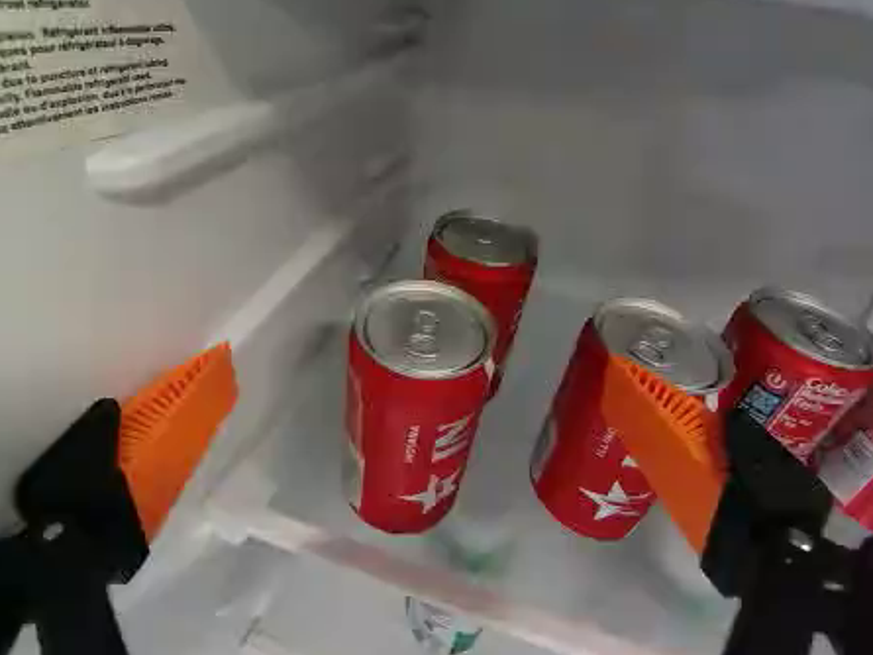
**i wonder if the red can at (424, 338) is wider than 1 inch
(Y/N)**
Y

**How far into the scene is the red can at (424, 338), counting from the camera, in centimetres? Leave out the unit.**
17.3

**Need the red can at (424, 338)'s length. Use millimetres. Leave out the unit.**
110

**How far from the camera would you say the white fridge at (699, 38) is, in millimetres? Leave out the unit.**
294

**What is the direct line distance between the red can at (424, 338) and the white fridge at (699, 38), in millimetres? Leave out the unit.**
272

